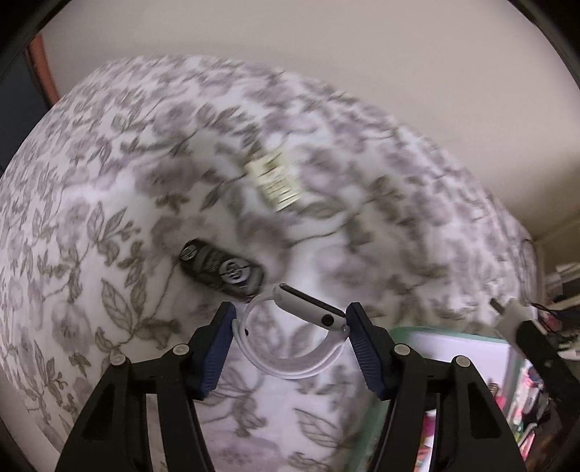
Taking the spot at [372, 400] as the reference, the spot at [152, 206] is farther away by 2.6 cm.
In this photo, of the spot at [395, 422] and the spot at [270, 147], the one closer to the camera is the spot at [395, 422].
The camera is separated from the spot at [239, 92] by 26.1 cm.
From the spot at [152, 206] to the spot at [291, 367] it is 19.2 cm.
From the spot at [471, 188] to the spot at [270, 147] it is 34.3 cm.
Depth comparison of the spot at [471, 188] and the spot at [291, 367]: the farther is the spot at [471, 188].
